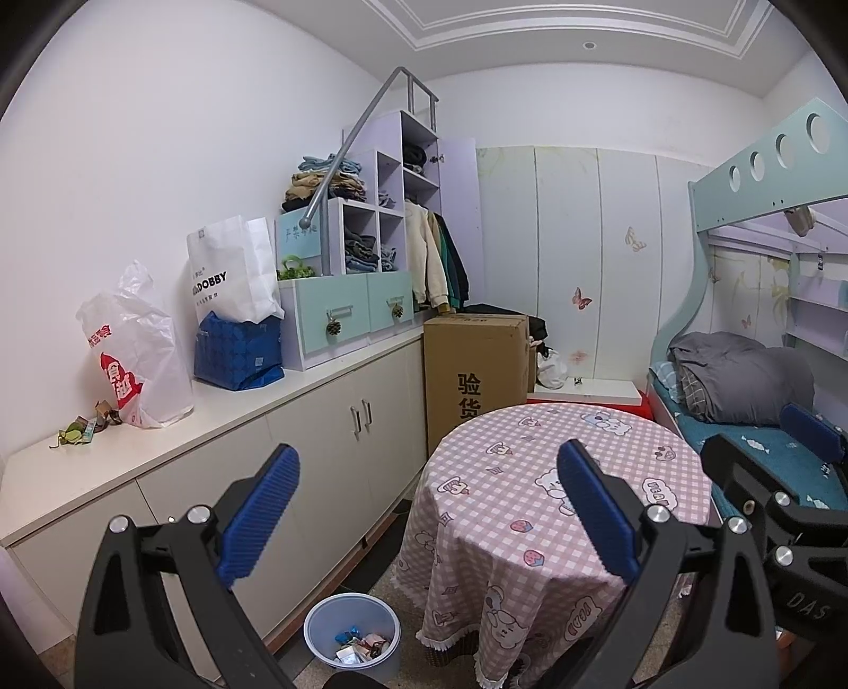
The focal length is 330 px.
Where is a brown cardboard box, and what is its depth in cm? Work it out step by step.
Location: (475, 357)
Edge pixels: (426, 384), (527, 380)
Apparent size = sqrt((527 - 426)**2 + (384 - 380)**2) = 101 px
Actual size ~ 47.2 cm
Distance from the camera = focal length * actual size / apparent size = 330 * 47.2 / 101 = 154.2 cm
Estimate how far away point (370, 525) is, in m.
1.193
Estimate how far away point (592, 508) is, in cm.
8.2
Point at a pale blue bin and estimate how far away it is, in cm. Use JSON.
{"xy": [343, 611], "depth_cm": 68.5}
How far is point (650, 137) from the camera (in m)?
1.338
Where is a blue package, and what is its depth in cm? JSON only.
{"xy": [233, 355], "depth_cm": 81.1}
